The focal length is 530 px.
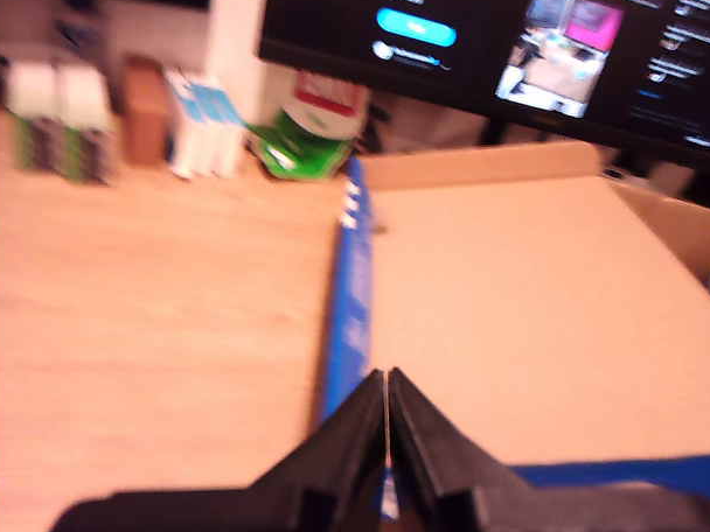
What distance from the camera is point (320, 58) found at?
0.466 meters

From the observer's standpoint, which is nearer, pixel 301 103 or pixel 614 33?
pixel 614 33

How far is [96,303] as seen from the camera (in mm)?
321

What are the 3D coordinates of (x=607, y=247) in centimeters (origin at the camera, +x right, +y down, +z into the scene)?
(17.6, -1.3, 36.4)

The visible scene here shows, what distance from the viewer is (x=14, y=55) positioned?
1.653ft

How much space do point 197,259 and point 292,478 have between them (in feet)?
1.053

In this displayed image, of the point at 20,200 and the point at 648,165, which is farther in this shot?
the point at 648,165

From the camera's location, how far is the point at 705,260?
47.4 centimetres

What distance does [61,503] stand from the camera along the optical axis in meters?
0.223

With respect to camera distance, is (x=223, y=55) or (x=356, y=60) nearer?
(x=356, y=60)

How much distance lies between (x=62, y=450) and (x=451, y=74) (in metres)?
0.413

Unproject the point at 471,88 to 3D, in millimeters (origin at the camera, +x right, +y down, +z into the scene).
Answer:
(107, -165, 488)

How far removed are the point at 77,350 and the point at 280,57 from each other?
0.981ft

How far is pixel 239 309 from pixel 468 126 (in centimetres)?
41.9

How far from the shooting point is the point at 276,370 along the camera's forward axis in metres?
0.313

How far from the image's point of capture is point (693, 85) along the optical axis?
49.9cm

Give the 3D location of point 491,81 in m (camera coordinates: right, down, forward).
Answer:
(0.125, -0.171, 0.486)

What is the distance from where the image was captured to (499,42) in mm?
470

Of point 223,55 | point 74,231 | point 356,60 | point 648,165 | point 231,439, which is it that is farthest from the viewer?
point 648,165

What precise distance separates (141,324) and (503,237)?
0.813 feet

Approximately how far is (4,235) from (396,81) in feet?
1.079

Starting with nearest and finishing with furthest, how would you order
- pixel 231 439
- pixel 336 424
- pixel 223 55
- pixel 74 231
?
1. pixel 336 424
2. pixel 231 439
3. pixel 74 231
4. pixel 223 55

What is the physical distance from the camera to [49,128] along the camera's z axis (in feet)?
1.312
